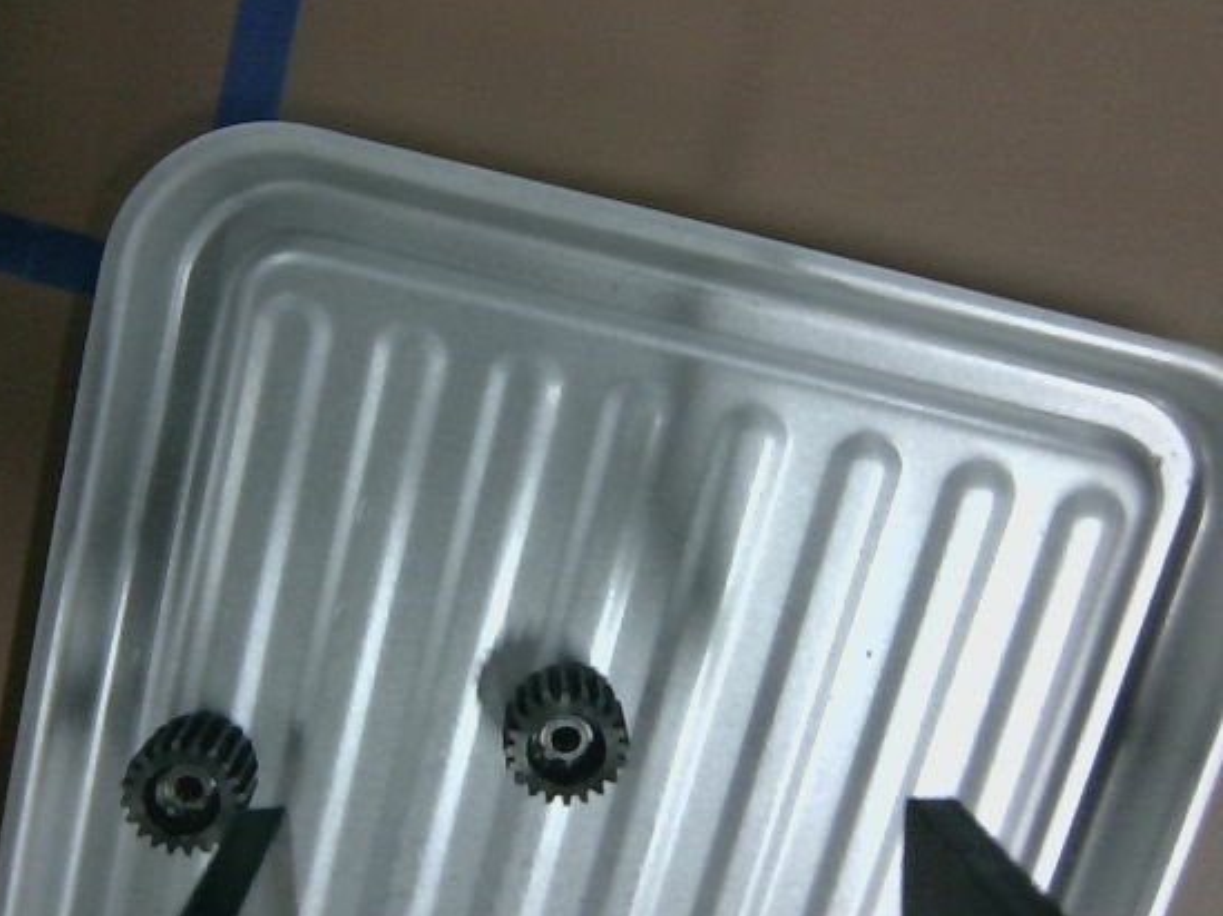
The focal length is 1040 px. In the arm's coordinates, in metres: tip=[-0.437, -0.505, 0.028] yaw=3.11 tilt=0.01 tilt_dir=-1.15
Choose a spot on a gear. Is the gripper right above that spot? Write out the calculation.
Gear: at (566, 734)
Where the gripper would land: (584, 788)
Offset right in the image ≈ -0.003 m
Offset up in the image ≈ 0.008 m
Image right, in the arm's axes = (cos(yaw), sin(yaw)) = (cos(3.11), sin(3.11)) = (-1.000, 0.032)
Image up, in the arm's axes = (-sin(yaw), cos(yaw)) = (-0.032, -1.000)
Move = offset right × image right + offset up × image up = -0.003 × (-1.000, 0.032) + 0.008 × (-0.032, -1.000) = (0.003, -0.008) m
Target = tip + move = (-0.437, -0.505) + (0.003, -0.008) = (-0.434, -0.513) m
Distance to move = √(0.003² + (-0.008)²) = 0.009 m
Lined up (within 0.02 m)? 0.009 < 0.02, so yes
